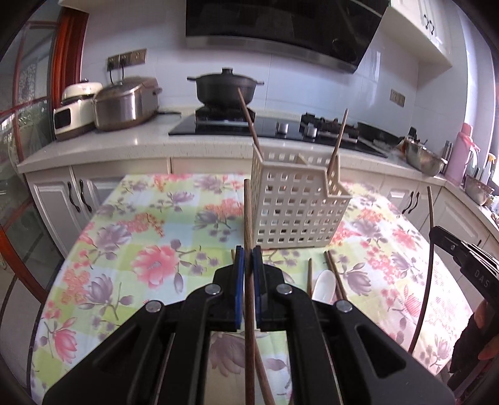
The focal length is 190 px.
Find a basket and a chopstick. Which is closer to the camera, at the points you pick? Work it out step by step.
Basket: at (296, 208), depth ≈ 26.0 cm
Chopstick: at (249, 236), depth ≈ 14.3 cm
Depths: 14.3 < 26.0
Answer: chopstick
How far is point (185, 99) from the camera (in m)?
0.876
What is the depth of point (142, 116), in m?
0.630
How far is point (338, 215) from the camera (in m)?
0.277
